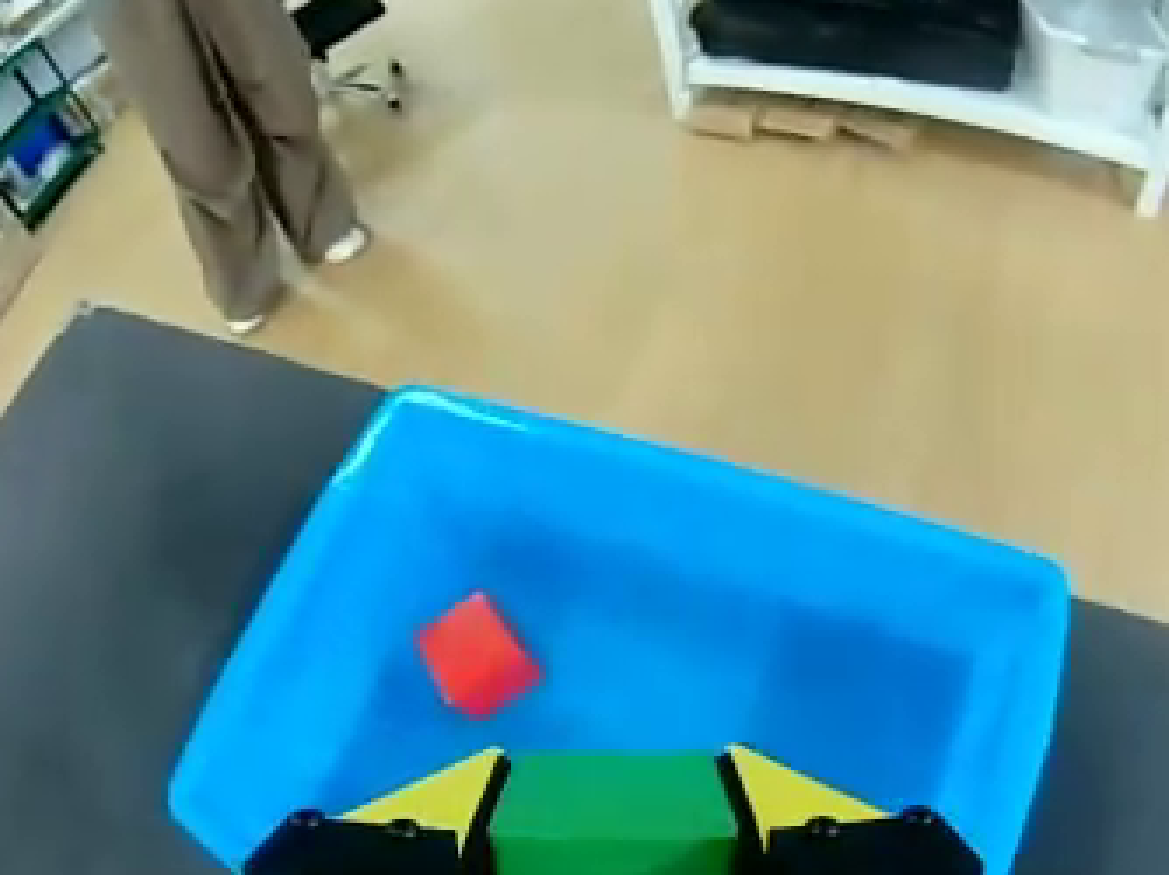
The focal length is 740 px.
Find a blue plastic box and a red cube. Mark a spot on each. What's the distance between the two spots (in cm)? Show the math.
Blue plastic box: pixel (705, 607), depth ≈ 25.9 cm
Red cube: pixel (481, 666), depth ≈ 23.4 cm
Gap in the image plane ≈ 7.6 cm
Depth gap = 25.9 - 23.4 = 2.5 cm
Total distance = √(gap in the image plane² + depth gap²) = √(7.6² + 2.5²) = 8.0 cm
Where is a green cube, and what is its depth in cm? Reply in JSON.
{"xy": [614, 848], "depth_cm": 8.8}
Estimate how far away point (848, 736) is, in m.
0.230
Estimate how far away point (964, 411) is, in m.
1.100
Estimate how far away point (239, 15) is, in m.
0.986
